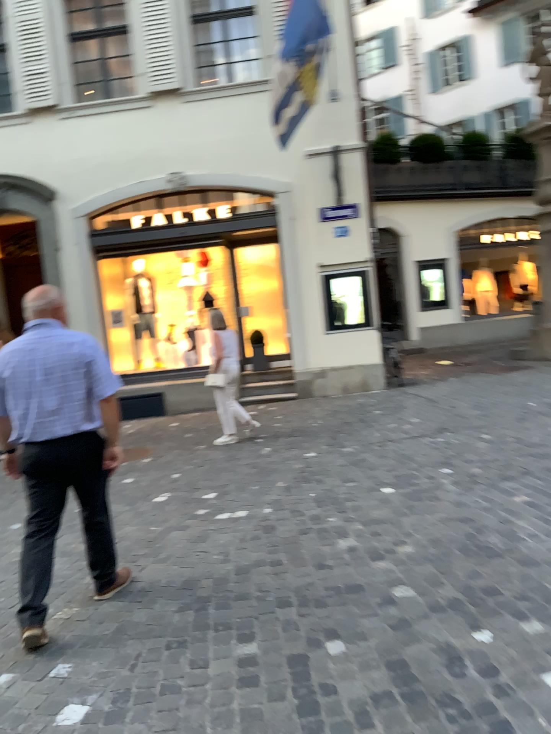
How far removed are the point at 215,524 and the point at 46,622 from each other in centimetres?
139

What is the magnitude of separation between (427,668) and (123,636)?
1375 mm

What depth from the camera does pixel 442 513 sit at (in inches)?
149

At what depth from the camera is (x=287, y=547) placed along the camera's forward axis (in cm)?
359

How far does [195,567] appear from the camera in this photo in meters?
3.48

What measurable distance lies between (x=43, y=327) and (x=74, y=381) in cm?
33

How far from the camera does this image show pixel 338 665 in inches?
92.6

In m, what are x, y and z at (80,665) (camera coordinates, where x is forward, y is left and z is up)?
(2.61, 0.83, -1.31)

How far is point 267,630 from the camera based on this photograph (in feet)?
8.78

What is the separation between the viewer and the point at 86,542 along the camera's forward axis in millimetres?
3217

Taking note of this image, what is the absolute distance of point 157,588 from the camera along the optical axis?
328 cm

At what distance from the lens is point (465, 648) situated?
7.72 ft

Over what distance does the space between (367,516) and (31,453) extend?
210cm

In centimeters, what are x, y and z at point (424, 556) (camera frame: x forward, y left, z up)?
(320, -79, -103)

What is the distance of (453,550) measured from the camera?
10.6ft

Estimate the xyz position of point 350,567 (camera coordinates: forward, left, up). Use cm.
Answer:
(319, -40, -109)
